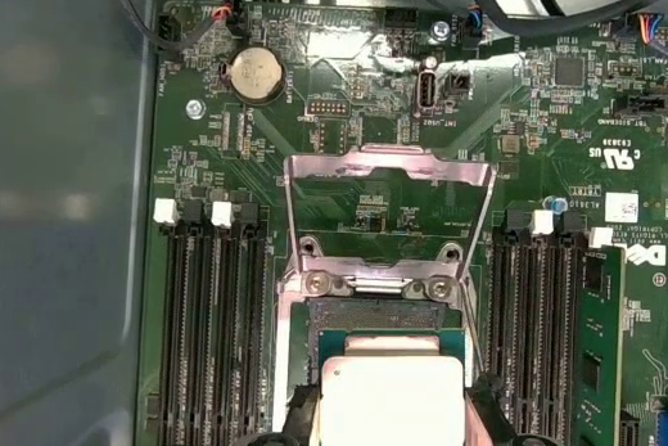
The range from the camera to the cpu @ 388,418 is 15 centimeters.
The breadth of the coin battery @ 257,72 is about 2 centimeters.
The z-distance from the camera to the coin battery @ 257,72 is 20 centimeters.
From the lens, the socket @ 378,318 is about 19 centimeters away.
